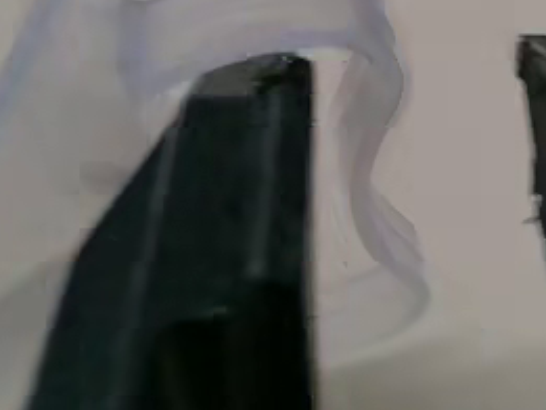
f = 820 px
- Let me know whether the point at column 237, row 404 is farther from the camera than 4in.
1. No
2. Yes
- 1
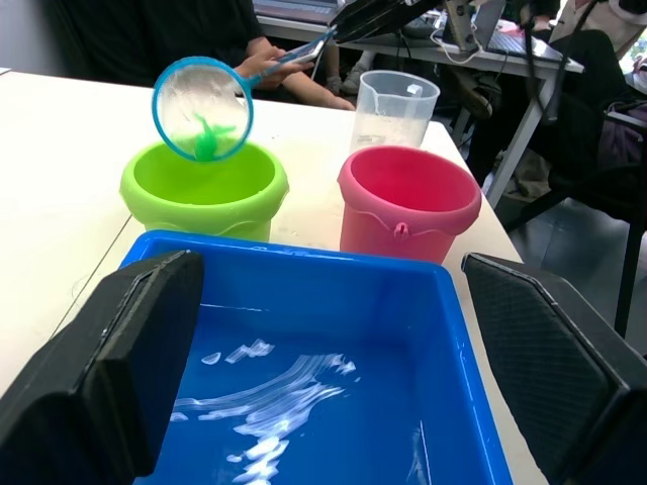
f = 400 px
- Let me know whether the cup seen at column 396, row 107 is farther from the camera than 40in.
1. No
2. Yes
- 1
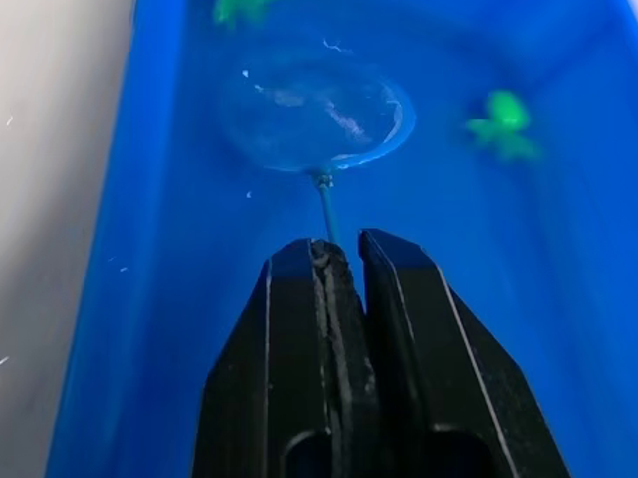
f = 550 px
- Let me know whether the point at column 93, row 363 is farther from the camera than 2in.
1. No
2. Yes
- 2
